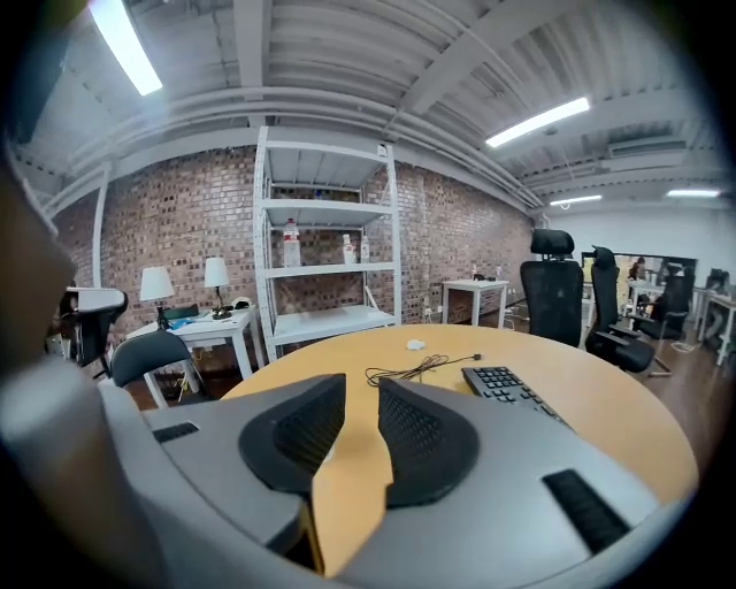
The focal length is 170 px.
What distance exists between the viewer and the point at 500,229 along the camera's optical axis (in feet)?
8.881

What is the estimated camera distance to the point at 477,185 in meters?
2.354

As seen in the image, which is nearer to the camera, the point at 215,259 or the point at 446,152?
the point at 215,259

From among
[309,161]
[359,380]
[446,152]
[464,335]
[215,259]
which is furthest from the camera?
[446,152]

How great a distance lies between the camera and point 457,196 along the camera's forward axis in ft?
7.188

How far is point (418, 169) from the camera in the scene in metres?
1.902

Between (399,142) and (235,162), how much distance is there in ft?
6.147

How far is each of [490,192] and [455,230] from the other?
1379 mm

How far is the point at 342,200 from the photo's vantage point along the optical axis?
5.239ft

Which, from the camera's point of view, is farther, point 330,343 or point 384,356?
point 330,343

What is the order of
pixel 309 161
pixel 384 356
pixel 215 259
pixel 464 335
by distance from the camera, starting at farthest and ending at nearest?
pixel 309 161 → pixel 215 259 → pixel 464 335 → pixel 384 356

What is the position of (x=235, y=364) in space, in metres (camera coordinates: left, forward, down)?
(1.295, 1.400, 0.698)

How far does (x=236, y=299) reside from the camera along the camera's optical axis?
3.885ft

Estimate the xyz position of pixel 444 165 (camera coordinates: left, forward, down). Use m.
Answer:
(-1.112, 2.046, -1.842)

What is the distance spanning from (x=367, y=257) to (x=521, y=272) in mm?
1036

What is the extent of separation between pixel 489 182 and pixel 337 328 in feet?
11.777

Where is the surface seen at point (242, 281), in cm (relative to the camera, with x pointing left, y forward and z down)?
(111.9, 136.3, -10.7)

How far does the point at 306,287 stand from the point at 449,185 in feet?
7.680

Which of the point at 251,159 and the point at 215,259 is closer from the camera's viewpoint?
the point at 215,259

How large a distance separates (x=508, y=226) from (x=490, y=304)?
1.711 m

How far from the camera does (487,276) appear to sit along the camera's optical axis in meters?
2.627

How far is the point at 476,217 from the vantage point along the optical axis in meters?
2.395

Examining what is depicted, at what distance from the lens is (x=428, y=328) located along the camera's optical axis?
674 millimetres
